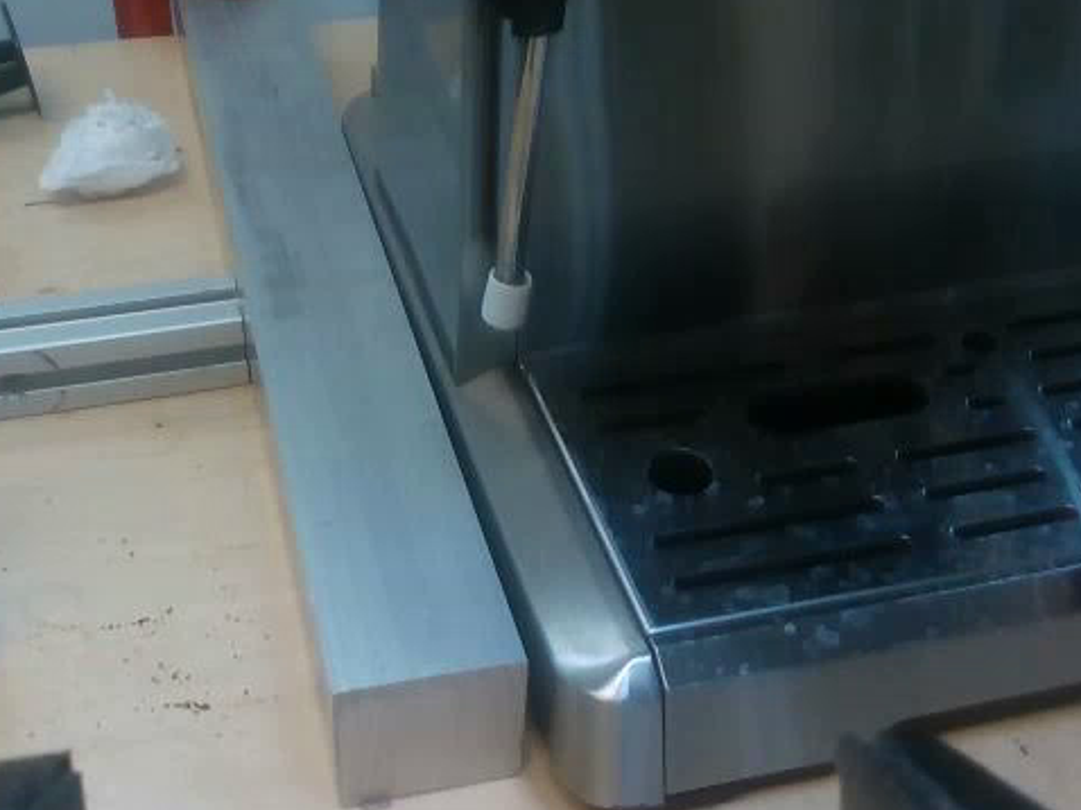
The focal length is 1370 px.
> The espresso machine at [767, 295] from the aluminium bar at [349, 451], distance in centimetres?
13.9 cm
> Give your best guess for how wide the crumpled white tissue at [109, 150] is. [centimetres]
5.1 cm
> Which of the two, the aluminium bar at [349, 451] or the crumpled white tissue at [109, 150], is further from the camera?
the crumpled white tissue
